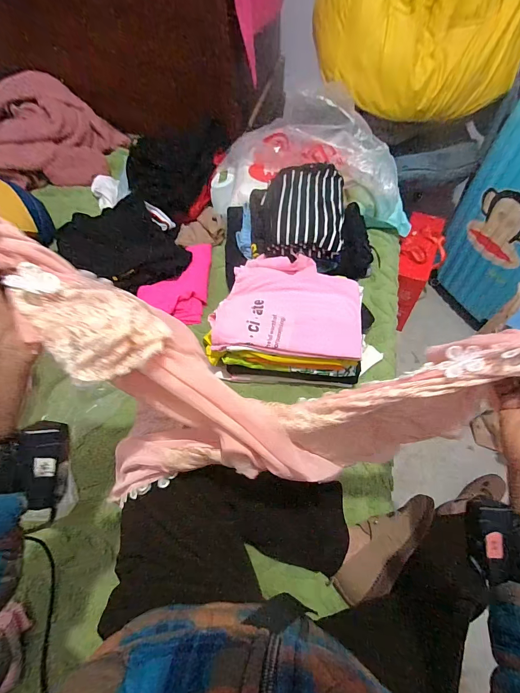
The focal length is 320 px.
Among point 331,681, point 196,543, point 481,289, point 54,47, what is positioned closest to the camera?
point 331,681

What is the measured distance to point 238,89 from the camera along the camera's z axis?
3.303ft

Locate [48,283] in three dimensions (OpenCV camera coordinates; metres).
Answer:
(-0.168, -0.043, 0.289)

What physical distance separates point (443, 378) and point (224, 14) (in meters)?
1.001

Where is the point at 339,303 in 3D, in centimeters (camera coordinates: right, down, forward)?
(16.3, -7.1, 66.3)

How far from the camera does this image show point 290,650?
0.567 ft

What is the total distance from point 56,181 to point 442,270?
1.336 metres

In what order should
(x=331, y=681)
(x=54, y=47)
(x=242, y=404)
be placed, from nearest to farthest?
(x=331, y=681) < (x=242, y=404) < (x=54, y=47)

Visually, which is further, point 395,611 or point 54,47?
point 54,47

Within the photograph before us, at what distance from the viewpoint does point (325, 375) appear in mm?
619

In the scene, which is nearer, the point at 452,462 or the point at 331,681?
the point at 331,681

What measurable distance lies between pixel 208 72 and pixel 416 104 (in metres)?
0.550

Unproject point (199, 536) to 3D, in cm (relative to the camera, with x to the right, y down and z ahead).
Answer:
(-8.0, 26.3, 40.3)

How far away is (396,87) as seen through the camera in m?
0.980

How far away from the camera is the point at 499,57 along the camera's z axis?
970mm

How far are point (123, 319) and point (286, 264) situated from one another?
43.9cm

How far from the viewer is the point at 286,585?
1.487 ft

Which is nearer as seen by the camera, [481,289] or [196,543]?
[196,543]

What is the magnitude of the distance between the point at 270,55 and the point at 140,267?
974mm

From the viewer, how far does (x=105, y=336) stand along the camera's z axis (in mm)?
289

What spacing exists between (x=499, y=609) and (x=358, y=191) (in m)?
0.910

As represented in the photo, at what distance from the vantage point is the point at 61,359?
27.8 cm

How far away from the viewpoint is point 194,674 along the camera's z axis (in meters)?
0.163
